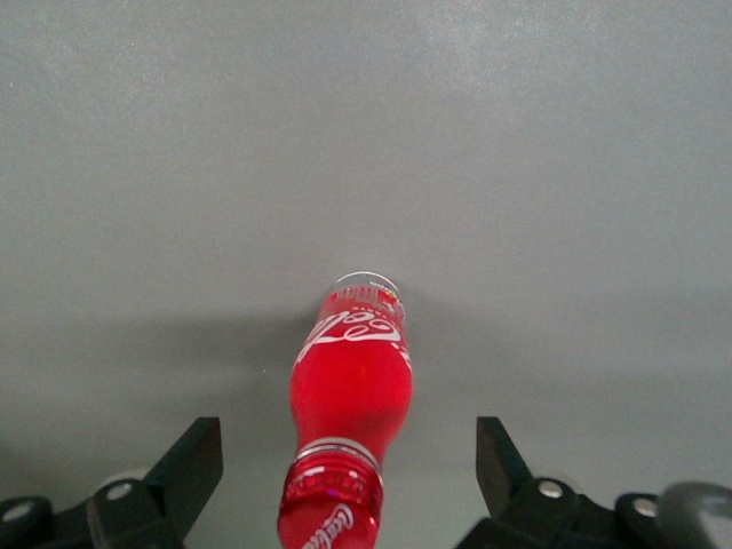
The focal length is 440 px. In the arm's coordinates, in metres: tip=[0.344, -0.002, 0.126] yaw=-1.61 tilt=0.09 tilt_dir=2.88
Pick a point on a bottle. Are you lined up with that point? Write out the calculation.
Bottle: at (351, 371)
Where the gripper would land: (361, 310)
Gap right in the image ≈ 0.003 m
Gap up in the image ≈ 0.020 m, ignoring height (the point only appears below the landing spot because of the viewpoint)
Image right, in the arm's axes = (cos(yaw), sin(yaw)) = (cos(-1.61), sin(-1.61)) = (-0.039, -0.999)
Image up, in the arm's axes = (-sin(yaw), cos(yaw)) = (0.999, -0.039)
Move = gap right · image right + gap up · image up = 0.003 · (-0.039, -0.999) + 0.020 · (0.999, -0.039) = (0.020, -0.004) m
Target = tip + move = (0.344, -0.002) + (0.020, -0.004) = (0.364, -0.006) m
Length of the move = √(0.020² + (-0.004)²) = 0.02040 m
Lined up (within 0.02 m)? 0.02040 ≥ 0.02, so no
